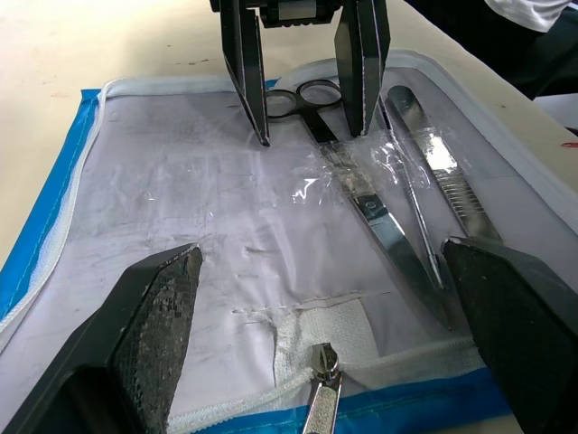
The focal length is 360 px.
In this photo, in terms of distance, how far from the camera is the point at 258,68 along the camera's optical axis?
5.33 inches

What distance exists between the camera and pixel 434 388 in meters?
0.08

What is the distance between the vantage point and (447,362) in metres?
0.09

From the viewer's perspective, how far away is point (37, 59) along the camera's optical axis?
0.22 meters

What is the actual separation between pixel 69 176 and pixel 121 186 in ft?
0.08

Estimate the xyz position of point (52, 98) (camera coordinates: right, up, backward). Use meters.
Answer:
(-0.124, 0.062, -0.184)

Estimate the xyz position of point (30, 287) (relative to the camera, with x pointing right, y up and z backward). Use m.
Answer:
(-0.076, -0.021, -0.103)

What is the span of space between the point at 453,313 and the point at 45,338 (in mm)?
108

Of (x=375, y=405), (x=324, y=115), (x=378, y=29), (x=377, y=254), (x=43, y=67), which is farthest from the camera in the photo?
(x=43, y=67)

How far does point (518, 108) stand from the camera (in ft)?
0.51

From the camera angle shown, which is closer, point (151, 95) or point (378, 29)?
point (378, 29)

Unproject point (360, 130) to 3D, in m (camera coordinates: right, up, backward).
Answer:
(0.029, 0.034, -0.144)

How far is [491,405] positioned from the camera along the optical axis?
7.8 centimetres

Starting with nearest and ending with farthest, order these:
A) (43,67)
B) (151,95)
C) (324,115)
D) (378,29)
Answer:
(378,29) → (324,115) → (151,95) → (43,67)

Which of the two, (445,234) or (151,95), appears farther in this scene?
(151,95)

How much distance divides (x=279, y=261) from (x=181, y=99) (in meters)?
0.11

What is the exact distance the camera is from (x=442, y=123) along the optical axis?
0.480 feet

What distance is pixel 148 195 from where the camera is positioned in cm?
13.0

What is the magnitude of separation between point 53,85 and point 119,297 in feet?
0.60

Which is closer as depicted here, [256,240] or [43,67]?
[256,240]

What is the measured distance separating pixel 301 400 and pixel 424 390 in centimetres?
2.9

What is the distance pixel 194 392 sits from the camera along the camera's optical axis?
83mm
